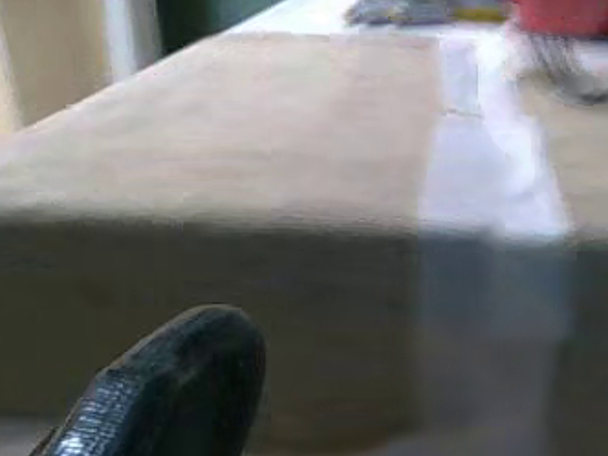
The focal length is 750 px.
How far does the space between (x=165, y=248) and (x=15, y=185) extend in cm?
6.3

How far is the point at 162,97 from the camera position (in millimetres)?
372

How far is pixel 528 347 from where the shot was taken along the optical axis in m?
0.23

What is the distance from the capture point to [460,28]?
55.7cm

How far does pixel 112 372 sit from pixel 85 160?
0.22 meters

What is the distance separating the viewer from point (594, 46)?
1.564ft

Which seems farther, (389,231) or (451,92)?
(451,92)

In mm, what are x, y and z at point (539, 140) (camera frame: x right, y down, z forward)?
(95, -36, 292)

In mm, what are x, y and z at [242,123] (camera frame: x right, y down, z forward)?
(-26, -45, 327)

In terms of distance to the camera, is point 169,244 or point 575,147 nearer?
point 169,244

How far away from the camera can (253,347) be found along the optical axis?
10.4cm

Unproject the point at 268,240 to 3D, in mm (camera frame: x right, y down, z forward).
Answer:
(-11, 4, 233)

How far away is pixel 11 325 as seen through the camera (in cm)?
26.2

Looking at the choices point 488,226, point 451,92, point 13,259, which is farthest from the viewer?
point 451,92

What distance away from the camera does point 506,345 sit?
233 mm

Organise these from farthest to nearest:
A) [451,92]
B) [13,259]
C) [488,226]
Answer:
[451,92] > [13,259] > [488,226]

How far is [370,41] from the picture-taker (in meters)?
0.50

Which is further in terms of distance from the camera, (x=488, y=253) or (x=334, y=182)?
(x=334, y=182)

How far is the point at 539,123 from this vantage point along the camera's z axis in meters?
0.31

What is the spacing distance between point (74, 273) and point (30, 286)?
1.7cm

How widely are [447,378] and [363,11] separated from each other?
0.41 meters

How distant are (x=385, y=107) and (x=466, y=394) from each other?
6.00 inches

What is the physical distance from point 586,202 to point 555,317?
4.0 cm
